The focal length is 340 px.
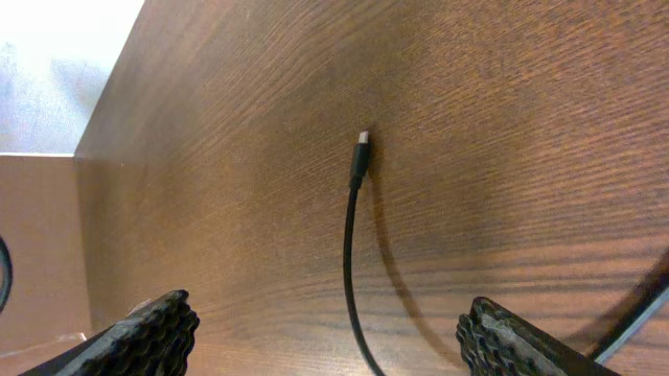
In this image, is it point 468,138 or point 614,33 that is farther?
point 468,138

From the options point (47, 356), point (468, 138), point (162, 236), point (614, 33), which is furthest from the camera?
point (47, 356)

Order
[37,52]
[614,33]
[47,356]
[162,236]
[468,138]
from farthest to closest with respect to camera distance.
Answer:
[47,356] > [37,52] > [162,236] > [468,138] > [614,33]

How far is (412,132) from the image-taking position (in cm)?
17.3

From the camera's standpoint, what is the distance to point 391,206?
18.3cm

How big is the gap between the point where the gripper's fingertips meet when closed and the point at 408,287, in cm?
9.4

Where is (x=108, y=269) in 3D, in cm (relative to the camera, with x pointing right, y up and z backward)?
(-41.0, -15.3, -61.7)

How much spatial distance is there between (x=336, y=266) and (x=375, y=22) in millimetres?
146

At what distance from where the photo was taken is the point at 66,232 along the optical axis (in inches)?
30.22

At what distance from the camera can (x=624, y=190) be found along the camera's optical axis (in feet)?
0.38

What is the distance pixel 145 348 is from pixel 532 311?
139mm

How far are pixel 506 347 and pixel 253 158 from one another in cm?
23.3

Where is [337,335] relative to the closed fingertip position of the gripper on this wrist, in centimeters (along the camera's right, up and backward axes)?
(0.4, -6.0, -12.0)

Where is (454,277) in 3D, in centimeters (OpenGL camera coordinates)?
(5.8, -4.3, -16.0)

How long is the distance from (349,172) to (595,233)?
12.1 centimetres

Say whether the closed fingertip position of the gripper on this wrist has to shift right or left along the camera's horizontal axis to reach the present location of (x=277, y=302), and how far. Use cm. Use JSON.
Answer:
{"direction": "left", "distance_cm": 4.1}

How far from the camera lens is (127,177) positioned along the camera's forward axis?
0.52 metres

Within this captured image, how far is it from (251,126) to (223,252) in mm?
121

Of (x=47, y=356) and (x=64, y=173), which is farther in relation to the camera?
(x=64, y=173)

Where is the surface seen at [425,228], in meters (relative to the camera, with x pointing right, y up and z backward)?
(0.047, -0.021, -0.170)

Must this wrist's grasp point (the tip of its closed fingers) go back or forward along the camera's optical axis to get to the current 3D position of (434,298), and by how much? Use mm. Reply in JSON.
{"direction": "forward", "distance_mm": 73}

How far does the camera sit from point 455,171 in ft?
0.52

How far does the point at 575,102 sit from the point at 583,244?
5.3 centimetres

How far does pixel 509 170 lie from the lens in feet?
0.47

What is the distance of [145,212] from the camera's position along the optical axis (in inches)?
18.12

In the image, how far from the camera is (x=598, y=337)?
122 millimetres

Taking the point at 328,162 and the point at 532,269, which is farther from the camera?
the point at 328,162
